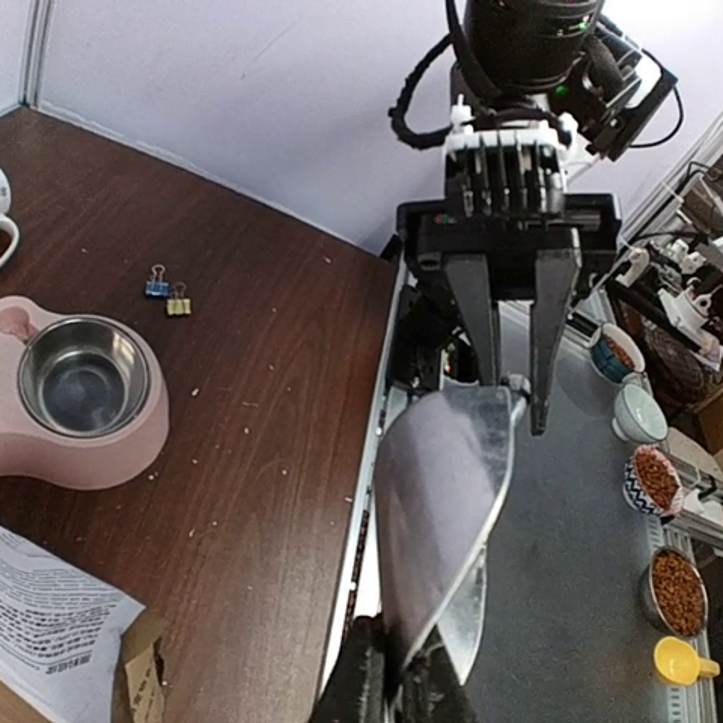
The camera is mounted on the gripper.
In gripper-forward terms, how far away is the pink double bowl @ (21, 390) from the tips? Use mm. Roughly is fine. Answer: Approx. 238 mm.
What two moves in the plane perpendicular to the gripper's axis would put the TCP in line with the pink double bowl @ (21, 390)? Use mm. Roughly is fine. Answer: Left: 302 mm, down: 63 mm.
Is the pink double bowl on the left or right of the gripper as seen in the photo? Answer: Left.
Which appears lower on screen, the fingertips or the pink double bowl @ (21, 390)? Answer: The fingertips.
